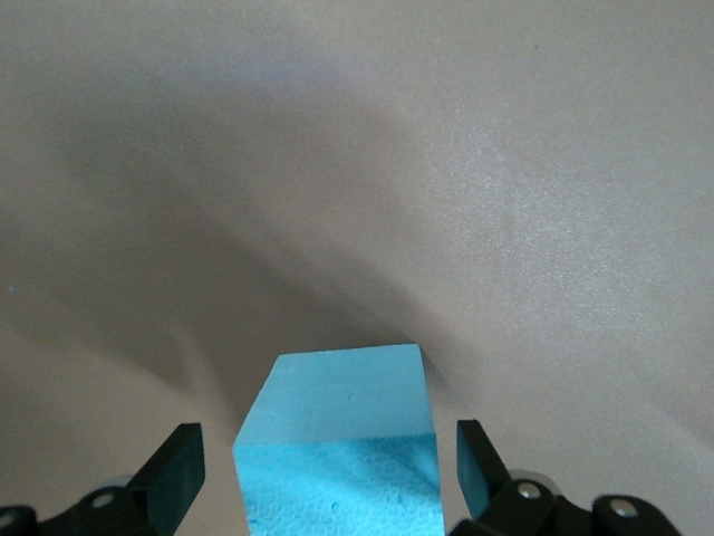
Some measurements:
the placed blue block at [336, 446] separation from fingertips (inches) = 2
